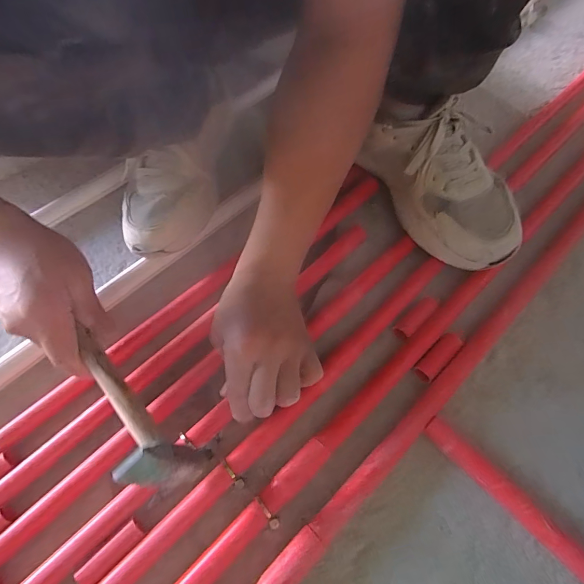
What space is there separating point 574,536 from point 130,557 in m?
0.358

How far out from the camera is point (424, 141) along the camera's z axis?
1.211 feet

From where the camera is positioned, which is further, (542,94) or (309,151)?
(542,94)

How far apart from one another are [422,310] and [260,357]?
191 mm

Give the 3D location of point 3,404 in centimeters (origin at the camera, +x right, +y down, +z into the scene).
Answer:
(-29.9, 11.7, 37.6)

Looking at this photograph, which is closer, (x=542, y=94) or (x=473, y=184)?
(x=473, y=184)

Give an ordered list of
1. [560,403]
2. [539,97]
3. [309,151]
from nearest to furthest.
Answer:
[309,151] < [560,403] < [539,97]

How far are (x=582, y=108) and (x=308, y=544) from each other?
70.7 centimetres

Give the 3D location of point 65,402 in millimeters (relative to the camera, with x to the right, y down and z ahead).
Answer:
(-222, 109, 355)

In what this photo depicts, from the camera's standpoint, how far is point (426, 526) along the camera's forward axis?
0.992 feet

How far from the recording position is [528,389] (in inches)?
13.88

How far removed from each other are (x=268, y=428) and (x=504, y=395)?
232 millimetres

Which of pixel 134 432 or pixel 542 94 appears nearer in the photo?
pixel 134 432

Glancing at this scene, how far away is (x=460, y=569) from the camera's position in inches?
11.43

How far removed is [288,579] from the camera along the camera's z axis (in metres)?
0.272

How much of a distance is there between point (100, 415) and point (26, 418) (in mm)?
67

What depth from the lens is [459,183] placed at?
14.80 inches

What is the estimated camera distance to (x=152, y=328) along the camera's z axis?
390 mm

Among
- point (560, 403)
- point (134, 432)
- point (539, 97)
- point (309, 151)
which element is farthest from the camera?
point (539, 97)

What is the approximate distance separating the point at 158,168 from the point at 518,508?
0.484 meters

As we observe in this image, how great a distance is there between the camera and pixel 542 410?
345 mm

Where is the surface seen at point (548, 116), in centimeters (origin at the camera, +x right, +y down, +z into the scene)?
(39.8, -27.2, 55.6)

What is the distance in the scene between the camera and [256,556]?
298mm
